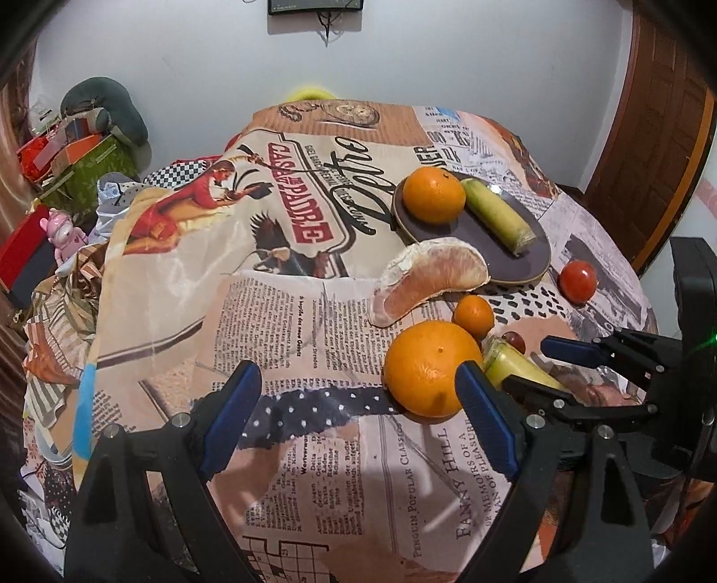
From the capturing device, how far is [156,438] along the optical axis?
0.189 feet

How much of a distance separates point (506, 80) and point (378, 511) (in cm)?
175.9

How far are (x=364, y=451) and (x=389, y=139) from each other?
0.508 m

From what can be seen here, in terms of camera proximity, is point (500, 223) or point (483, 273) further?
point (500, 223)

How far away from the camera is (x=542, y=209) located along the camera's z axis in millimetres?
349

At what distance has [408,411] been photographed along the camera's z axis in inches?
6.51

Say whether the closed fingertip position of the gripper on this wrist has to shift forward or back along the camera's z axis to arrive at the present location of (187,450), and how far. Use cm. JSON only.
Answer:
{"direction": "back", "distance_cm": 7.5}

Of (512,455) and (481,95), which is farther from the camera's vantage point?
(481,95)

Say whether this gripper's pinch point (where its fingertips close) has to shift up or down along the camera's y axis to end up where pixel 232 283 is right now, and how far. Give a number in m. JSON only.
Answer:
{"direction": "up", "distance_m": 0.040}

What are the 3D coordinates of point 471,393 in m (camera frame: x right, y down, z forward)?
(0.040, 0.038, 0.089)

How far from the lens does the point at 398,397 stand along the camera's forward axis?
154mm

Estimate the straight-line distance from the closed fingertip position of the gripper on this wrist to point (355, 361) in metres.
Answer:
0.058

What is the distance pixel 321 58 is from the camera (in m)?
0.917

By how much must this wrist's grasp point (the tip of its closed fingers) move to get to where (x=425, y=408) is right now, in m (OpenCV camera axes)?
(0.038, 0.034, 0.015)

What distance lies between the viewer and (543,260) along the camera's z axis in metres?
0.256

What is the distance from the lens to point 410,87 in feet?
3.544

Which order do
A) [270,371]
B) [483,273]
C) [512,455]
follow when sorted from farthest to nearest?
1. [483,273]
2. [270,371]
3. [512,455]

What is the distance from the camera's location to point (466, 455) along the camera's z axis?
0.471 feet

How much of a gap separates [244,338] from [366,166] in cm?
31.6

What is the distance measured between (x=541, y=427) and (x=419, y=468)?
0.321ft

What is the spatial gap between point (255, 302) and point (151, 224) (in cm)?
16.5

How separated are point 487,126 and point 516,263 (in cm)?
45.5

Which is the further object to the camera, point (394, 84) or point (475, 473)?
point (394, 84)

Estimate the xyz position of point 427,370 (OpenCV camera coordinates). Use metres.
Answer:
(0.038, 0.046, 0.146)

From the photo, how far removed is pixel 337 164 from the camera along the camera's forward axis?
386 millimetres

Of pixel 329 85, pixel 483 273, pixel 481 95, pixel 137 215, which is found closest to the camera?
pixel 483 273

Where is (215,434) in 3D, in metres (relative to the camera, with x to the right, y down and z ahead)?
(-0.044, 0.044, 0.067)
